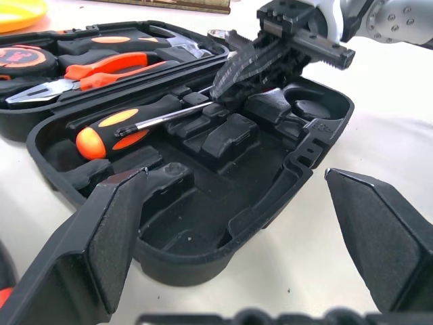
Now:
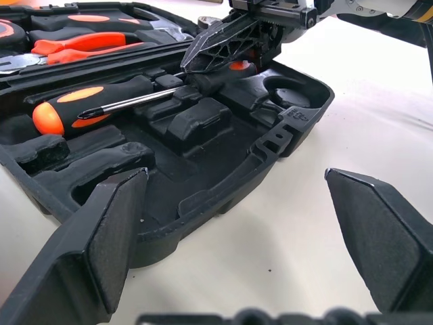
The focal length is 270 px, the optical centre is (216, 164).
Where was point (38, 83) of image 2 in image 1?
[78, 109]
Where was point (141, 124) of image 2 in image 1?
[174, 143]
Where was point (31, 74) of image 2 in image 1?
[70, 100]
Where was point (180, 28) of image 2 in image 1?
[196, 43]
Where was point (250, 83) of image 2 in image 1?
[272, 97]
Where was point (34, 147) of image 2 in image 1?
[85, 173]
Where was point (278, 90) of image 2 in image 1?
[298, 102]
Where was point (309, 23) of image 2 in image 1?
moved
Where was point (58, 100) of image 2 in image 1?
[99, 125]
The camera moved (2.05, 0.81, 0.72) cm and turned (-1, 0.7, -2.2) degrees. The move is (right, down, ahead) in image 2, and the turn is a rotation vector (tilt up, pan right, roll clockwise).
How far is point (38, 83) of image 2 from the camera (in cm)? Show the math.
Same point in image 1: (78, 109)
Lens distortion: small
With the camera's turn undone = (78, 109) rotated by (1, -0.7, 2.2) degrees = (76, 98)
Shift in x = 76 - 38 = 38 px
Pixels from centre = 76 - 216 = -140 px
Depth = (focal length * move right - pixels from centre * move ahead) / shift = (270 * 2.05 - (-140) * 0.72) / 38 = (553.5 - (-100.8)) / 38 = 654.3 / 38 = 17.2 cm
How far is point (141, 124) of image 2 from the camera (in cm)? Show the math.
Same point in image 1: (174, 143)
Lens distortion: small
With the camera's turn undone = (174, 143) rotated by (1, -0.7, 2.2) degrees = (171, 137)
Shift in x = 171 - 141 = 30 px
Pixels from centre = 171 - 216 = -45 px
Depth = (focal length * move right - pixels from centre * move ahead) / shift = (270 * 2.05 - (-45) * 0.72) / 30 = (553.5 - (-32.4)) / 30 = 585.9 / 30 = 19.5 cm
